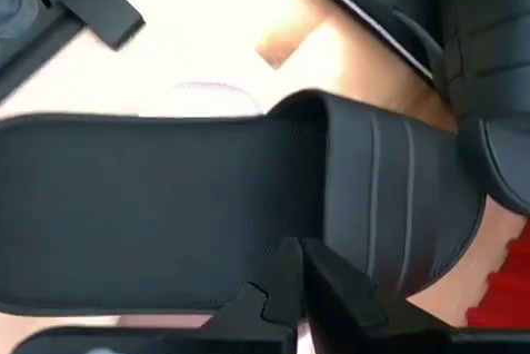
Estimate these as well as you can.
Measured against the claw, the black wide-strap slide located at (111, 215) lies left.
